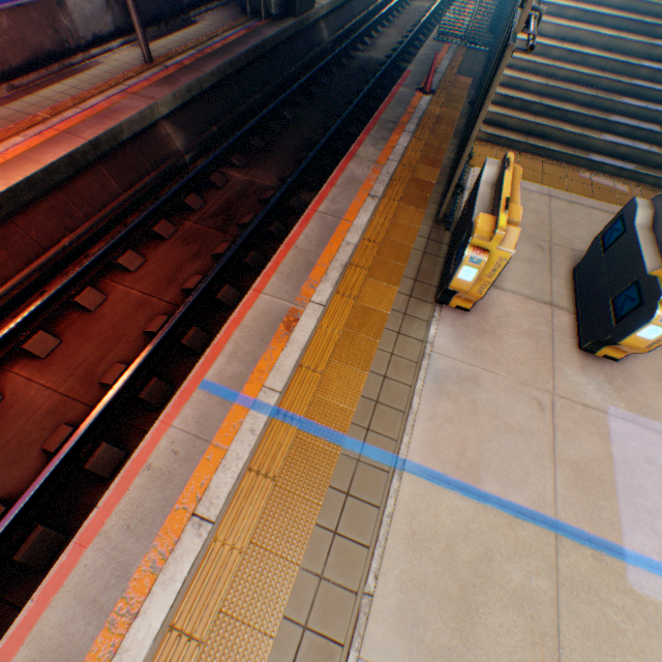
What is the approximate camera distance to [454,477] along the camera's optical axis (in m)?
3.38

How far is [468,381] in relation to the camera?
4020mm

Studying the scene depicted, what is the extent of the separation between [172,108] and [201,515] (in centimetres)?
884

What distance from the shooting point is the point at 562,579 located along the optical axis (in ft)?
9.71

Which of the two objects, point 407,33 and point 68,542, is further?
point 407,33

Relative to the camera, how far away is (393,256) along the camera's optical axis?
5.19 meters

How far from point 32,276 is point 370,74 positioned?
13.0m

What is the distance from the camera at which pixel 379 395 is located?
12.6ft

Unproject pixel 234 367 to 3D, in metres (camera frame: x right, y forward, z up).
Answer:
(-1.14, 3.90, -0.43)

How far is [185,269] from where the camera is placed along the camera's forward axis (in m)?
6.31

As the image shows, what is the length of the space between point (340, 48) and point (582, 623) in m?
17.0

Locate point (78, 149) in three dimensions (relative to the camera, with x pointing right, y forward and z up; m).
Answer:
(-4.69, 6.14, 3.37)

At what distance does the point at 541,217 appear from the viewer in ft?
20.0

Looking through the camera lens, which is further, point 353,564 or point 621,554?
point 621,554

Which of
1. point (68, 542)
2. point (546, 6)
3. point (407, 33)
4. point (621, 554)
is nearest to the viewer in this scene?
point (621, 554)

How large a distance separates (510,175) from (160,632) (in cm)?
576

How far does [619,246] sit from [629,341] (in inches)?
57.4

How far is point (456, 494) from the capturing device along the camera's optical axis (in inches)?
129

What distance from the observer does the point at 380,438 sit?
3564 mm

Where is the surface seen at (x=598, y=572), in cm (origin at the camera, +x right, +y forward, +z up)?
(244, 302, -220)

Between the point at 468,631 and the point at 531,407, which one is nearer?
the point at 468,631

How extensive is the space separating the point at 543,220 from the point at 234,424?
6.28 meters

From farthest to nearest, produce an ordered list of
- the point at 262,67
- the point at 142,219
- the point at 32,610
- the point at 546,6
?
the point at 262,67 > the point at 546,6 > the point at 142,219 > the point at 32,610
